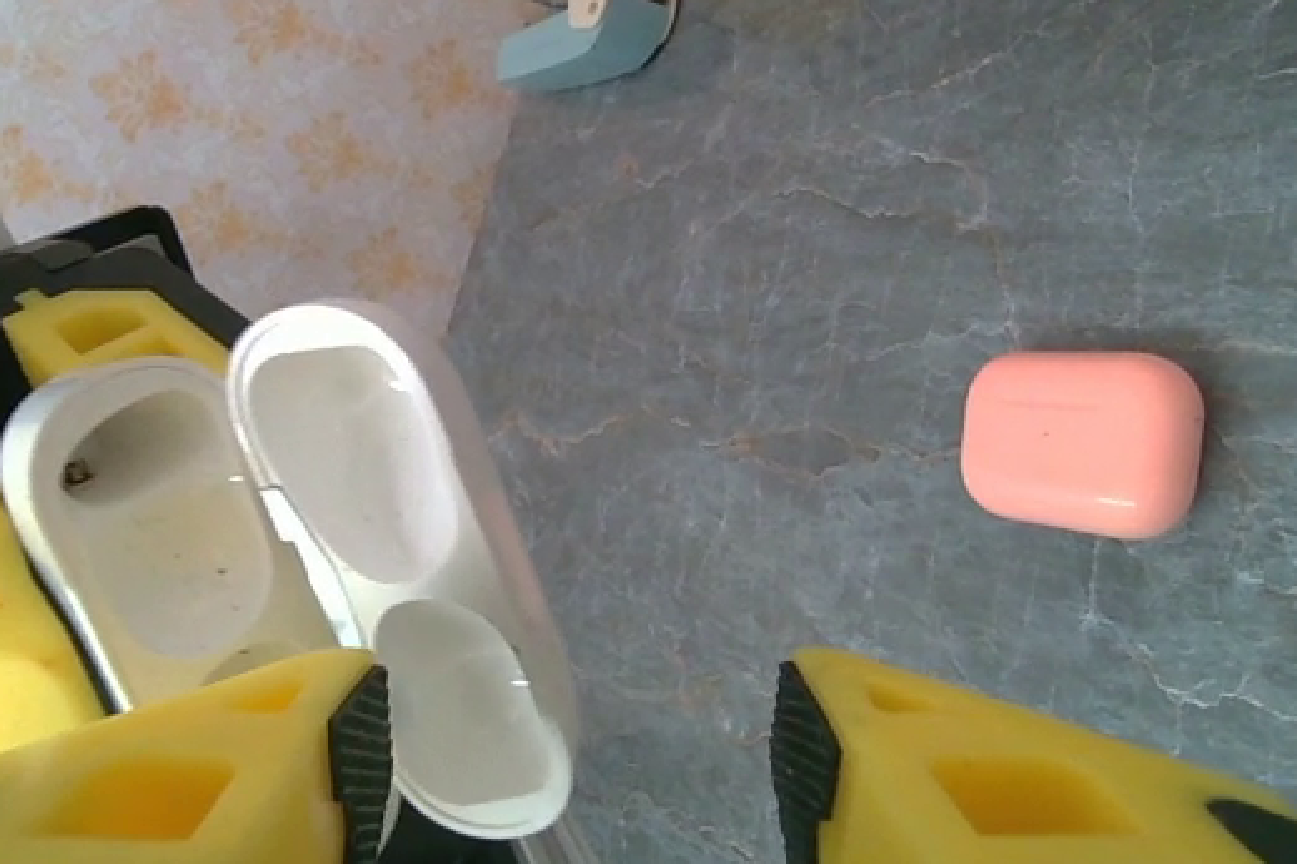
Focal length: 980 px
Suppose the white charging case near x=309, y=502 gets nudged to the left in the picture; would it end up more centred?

no

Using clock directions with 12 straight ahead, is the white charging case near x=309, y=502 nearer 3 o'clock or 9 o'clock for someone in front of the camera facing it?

3 o'clock

